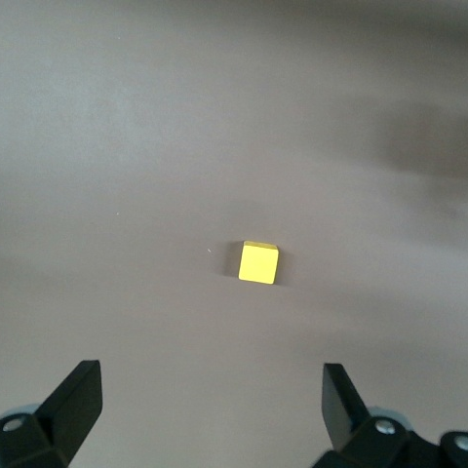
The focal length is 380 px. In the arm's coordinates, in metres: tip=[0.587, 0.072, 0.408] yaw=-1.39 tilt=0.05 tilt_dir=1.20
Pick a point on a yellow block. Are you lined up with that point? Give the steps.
Yellow block: at (258, 263)
Going straight down, the gripper lands at: (241, 250)
Error right in the picture ≈ 0.026 m
Error up in the picture ≈ -0.014 m
Picture right, in the arm's axes = (cos(yaw), sin(yaw)) = (cos(-1.39), sin(-1.39)) = (0.180, -0.984)
Picture up, in the arm's axes = (-sin(yaw), cos(yaw)) = (0.984, 0.180)
Move = error right * picture right + error up * picture up = 0.026 * (0.180, -0.984) + (-0.014) * (0.984, 0.180) = (-0.009, -0.028) m
Target = tip + move = (0.587, 0.072) + (-0.009, -0.028) = (0.578, 0.044) m
Distance to move = sqrt((-0.009)^2 + (-0.028)^2) = 0.029 m
Lined up (within 0.02 m)? 0.029 >= 0.02, so no
